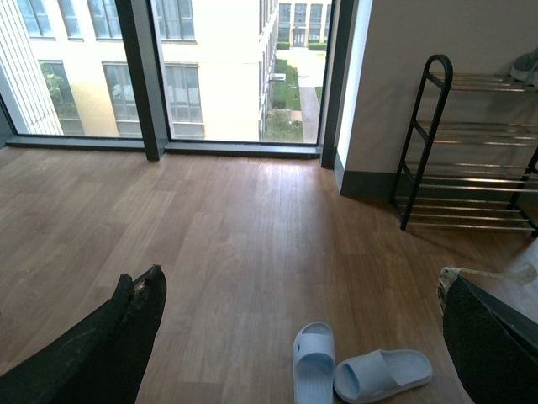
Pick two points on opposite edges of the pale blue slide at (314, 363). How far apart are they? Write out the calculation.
Actual size: about 8.1 cm
Opposite edges: (292, 363), (334, 363)
Size in the image = 334 - 292 = 42 px
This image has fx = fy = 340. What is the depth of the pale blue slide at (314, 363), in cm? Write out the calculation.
Depth = focal length * actual size / size in the image = 340 * 8.1 / 42 = 65.6 cm
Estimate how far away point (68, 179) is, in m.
1.347
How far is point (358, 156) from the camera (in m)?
1.191
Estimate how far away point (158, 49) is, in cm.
142.9
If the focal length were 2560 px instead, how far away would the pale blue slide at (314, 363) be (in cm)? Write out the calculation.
Depth = focal length * actual size / size in the image = 2560 * 8.1 / 42 = 493.7 cm
